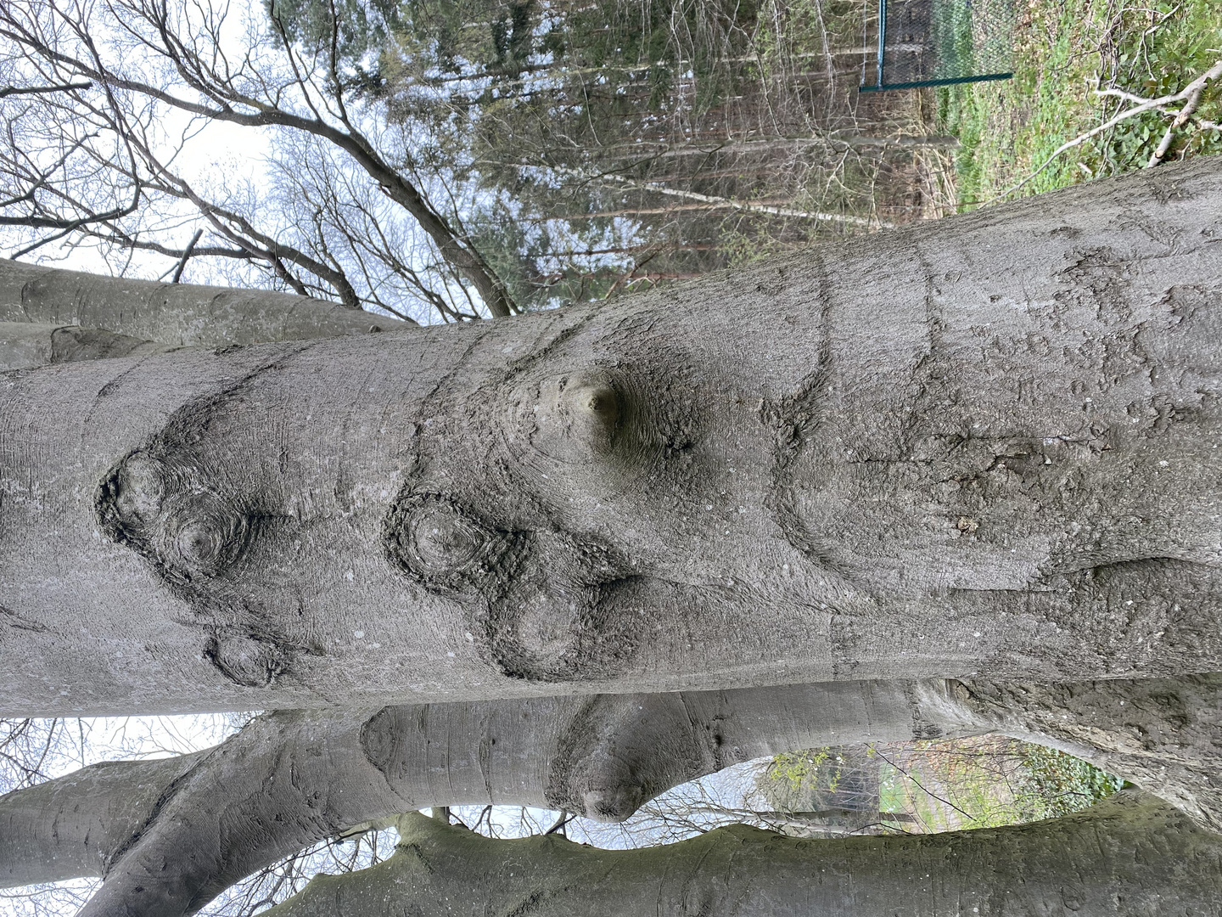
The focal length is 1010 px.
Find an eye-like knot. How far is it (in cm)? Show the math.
Position in the image: (440, 542)
Edges: (386, 521), (496, 561)
Size in pixels = √((496 − 386)² + (561 − 521)²) = 117 px
Actual size ≈ 15.1 cm
Depth = focal length × actual size ÷ size in pixels = 1010 × 15.1 ÷ 117 = 130.4 cm
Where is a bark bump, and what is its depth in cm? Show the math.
Position in the image: (512, 587)
Edges: (390, 511), (625, 655)
Size in pixels = √((625 − 390)² + (655 − 511)²) = 276 px
Actual size ≈ 35.8 cm
Depth = focal length × actual size ÷ size in pixels = 1010 × 35.8 ÷ 276 = 131.0 cm
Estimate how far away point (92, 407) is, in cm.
143.3
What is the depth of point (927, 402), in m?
1.183
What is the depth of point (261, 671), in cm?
144.4
